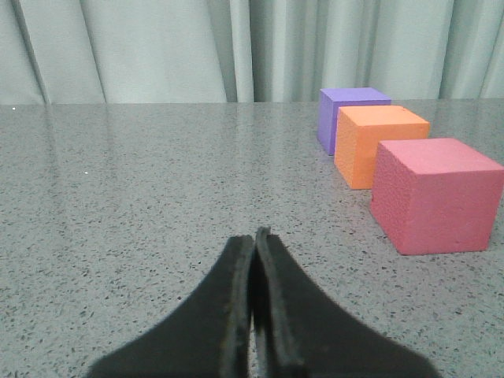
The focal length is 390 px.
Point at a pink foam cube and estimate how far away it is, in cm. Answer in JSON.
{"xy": [436, 192], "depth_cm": 23.5}
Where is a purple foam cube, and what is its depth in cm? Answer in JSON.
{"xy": [333, 98], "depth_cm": 41.0}
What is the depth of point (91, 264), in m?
0.249
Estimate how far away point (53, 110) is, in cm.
59.0
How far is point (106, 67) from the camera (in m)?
0.617
